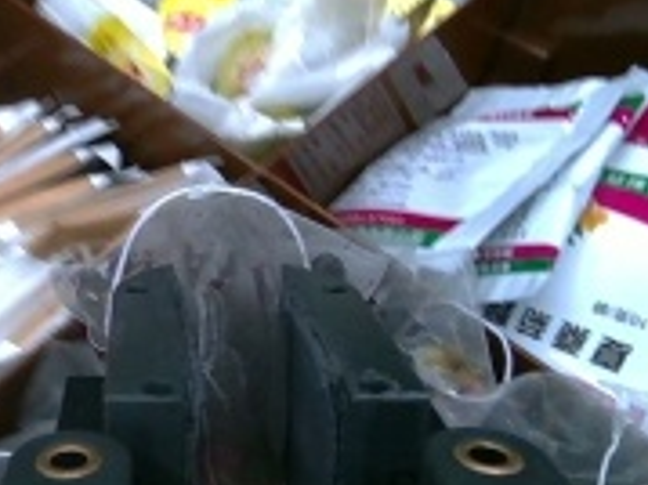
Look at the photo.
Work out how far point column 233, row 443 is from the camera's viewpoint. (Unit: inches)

4.2 in

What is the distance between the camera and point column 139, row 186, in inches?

7.6 in

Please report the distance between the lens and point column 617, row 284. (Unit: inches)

7.8 in

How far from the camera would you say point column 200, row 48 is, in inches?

8.8 in

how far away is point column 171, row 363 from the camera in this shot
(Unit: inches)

3.2 in

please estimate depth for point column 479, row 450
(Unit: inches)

3.0 in

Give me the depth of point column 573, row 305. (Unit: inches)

7.8 in

